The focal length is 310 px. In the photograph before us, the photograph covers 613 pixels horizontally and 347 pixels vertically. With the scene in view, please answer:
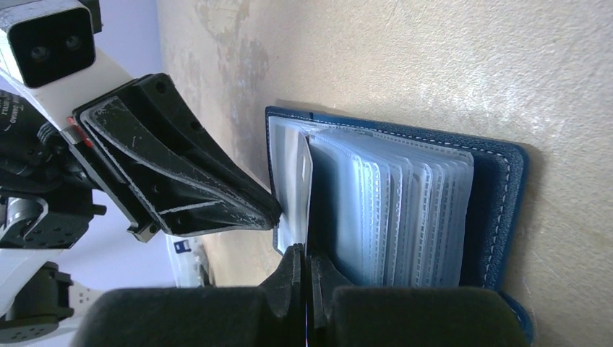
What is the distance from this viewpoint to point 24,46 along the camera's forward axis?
157 millimetres

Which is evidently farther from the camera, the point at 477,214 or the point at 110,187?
the point at 110,187

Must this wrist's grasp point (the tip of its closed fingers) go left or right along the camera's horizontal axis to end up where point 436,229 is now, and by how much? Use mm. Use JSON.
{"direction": "right", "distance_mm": 38}

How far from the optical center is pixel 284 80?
0.631ft

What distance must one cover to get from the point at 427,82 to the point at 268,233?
7.23 inches

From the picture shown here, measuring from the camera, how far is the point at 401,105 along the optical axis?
114 mm

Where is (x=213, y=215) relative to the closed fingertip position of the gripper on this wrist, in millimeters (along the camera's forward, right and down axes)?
(61, -63, -11)

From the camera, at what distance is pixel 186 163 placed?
0.625ft

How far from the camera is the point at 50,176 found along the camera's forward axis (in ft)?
0.77

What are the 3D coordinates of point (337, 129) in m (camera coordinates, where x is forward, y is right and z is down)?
(0.142, 0.011, -0.021)

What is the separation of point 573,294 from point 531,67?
56mm

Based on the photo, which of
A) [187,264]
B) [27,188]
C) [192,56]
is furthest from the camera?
[187,264]

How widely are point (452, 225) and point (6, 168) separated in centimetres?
27.9

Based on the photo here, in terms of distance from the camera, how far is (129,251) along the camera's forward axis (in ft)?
3.04

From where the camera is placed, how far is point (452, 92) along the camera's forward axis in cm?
9.5

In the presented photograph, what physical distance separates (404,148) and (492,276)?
0.151 ft

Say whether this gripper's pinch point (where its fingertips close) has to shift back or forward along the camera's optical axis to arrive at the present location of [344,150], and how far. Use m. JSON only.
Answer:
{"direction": "back", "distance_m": 0.034}

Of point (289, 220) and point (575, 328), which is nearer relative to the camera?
point (575, 328)

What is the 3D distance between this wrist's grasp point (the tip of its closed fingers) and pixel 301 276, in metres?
0.05

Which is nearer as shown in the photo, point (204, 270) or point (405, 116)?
point (405, 116)

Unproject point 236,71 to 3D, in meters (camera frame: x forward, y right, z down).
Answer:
(0.268, -0.065, -0.091)

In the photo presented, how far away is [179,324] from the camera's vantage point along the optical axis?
3.2cm

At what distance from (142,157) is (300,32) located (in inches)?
4.53

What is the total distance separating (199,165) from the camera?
7.79 inches

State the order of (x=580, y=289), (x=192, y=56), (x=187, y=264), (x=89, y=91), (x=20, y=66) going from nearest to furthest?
(x=580, y=289), (x=20, y=66), (x=89, y=91), (x=192, y=56), (x=187, y=264)

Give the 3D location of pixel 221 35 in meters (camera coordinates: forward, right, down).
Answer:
(0.290, -0.084, -0.132)

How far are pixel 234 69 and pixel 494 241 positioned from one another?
24.4cm
